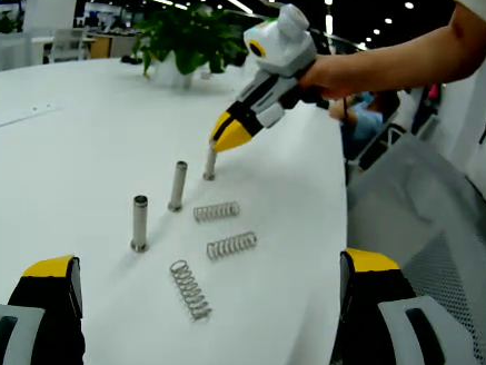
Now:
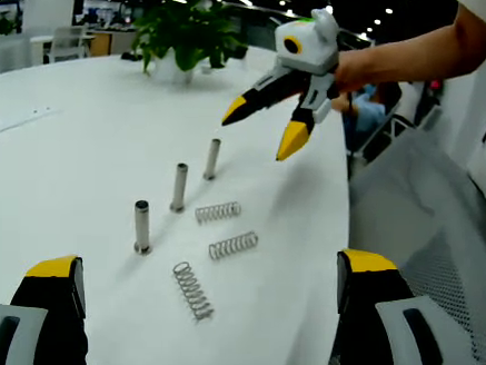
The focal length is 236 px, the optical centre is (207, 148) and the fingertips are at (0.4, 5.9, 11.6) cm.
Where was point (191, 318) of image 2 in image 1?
[188, 317]
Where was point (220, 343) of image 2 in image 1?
[218, 343]
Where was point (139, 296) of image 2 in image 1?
[137, 292]
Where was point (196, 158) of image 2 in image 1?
[195, 158]
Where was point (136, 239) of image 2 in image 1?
[133, 236]
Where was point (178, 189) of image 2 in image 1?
[176, 188]
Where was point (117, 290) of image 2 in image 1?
[114, 288]
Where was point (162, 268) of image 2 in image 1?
[160, 266]
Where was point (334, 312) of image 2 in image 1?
[335, 312]
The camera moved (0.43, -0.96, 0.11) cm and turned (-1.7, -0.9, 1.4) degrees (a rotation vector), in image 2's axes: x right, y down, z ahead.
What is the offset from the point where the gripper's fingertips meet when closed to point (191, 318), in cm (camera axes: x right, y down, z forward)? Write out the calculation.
In image 1: (188, 317)
Lens distortion: too large to triangulate
Depth by eye ≈ 15.3 cm
Right of the camera ≈ -1.3 cm
Down from the camera ≈ 13.5 cm
Offset = (right, down, depth) − fingertips = (-1.3, 13.5, 15.3) − (0.4, 5.9, 11.6) = (-1.7, 7.6, 3.7) cm
Between the fingers? no
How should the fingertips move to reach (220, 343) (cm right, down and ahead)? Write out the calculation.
In image 1: (218, 343)
Lens distortion: too large to triangulate
Depth by eye ≈ 13.6 cm
Right of the camera ≈ 1.0 cm
Down from the camera ≈ 15.0 cm
Offset = (right, down, depth) − fingertips = (1.0, 15.0, 13.6) − (0.4, 5.9, 11.6) = (0.6, 9.1, 2.0) cm
Between the fingers? no
